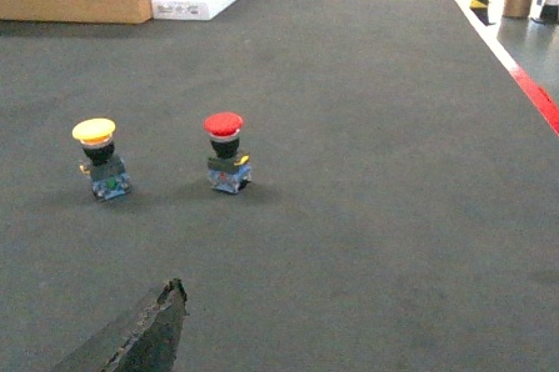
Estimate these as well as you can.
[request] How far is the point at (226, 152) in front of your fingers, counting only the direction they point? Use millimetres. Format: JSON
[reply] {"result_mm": 380}
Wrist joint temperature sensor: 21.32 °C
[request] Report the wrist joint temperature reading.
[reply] 21.32 °C
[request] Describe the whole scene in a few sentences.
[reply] Two small toy-like figures, one with a yellow top and one with a red top, stand on a dark grey surface. A brown box and a white item sit at the top left, and a red and white line runs along the right side. A dark, pointed gripper finger reaches in from the bottom left.
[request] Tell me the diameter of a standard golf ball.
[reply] A standard golf ball is about 43 millimetres across.
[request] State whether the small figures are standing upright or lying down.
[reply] Both of them are standing upright.
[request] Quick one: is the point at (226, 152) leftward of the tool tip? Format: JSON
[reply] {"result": true}
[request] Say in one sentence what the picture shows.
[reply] The picture shows two small, colourful figures with round caps on a dark grey surface, with part of a gripper in the foreground.
